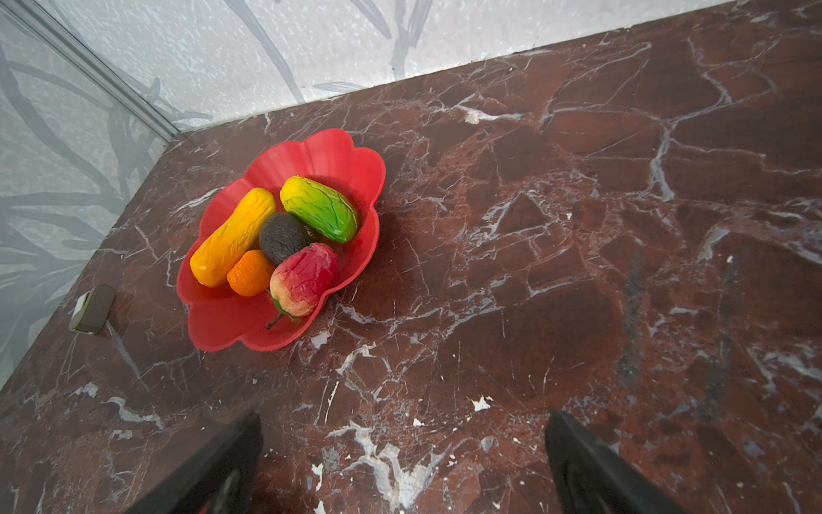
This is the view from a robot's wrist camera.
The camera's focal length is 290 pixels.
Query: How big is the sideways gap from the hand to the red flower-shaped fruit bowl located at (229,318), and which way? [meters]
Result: left 0.173
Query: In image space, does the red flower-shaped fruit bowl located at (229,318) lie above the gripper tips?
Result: yes
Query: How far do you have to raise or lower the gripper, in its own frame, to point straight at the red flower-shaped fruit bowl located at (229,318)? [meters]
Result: down 0.099
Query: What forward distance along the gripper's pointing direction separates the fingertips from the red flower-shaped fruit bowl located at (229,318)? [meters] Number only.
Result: 0.181
